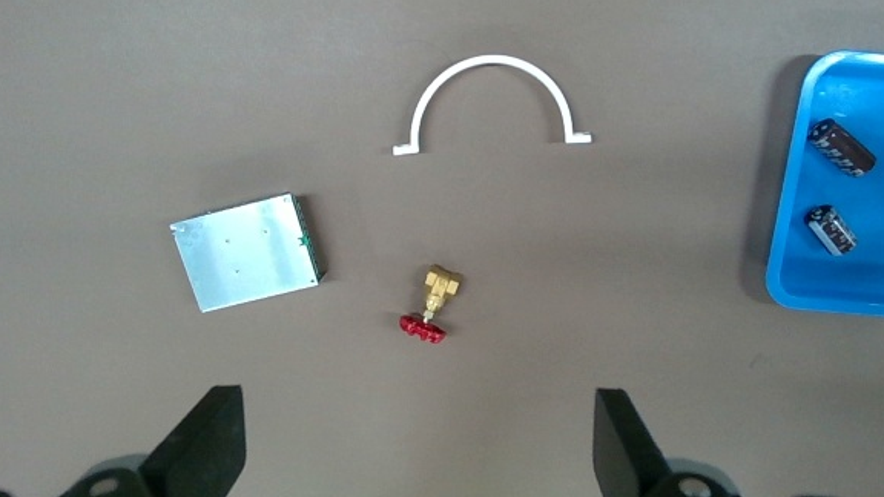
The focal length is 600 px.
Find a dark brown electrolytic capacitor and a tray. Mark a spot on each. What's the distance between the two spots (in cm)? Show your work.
Dark brown electrolytic capacitor: at (827, 135), depth ~ 58.6 cm
Tray: at (883, 97), depth ~ 60.4 cm
Difference in the image plane ~ 8.0 cm
Depth difference = 60.4 - 58.6 = 1.8 cm
Straight-line distance = sqrt(difference in the image plane**2 + depth difference**2) = sqrt(8.0**2 + 1.8**2) = 8.2 cm
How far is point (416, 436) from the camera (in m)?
0.684
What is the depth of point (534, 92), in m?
0.607
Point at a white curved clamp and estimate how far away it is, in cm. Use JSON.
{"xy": [576, 137], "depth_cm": 59.1}
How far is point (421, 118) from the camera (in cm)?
61.4
